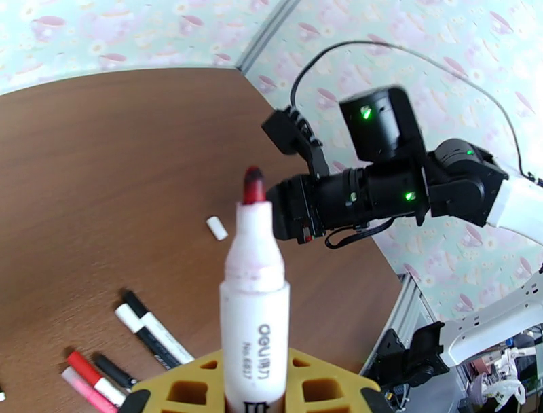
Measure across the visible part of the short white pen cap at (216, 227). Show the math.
True size ~ 3.4 cm
Edge pixels: (210, 217), (223, 238)
Apparent size = sqrt((223 - 210)**2 + (238 - 217)**2) = 25 px
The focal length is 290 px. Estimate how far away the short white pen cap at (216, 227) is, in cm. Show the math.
Distance from the camera = focal length * true size / apparent size = 290 * 3.4 / 25 = 39.4 cm
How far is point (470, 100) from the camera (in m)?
0.441
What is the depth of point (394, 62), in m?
0.523
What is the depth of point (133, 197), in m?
0.351
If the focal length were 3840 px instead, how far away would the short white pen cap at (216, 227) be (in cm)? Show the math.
Distance from the camera = focal length * true size / apparent size = 3840 * 3.4 / 25 = 522.2 cm
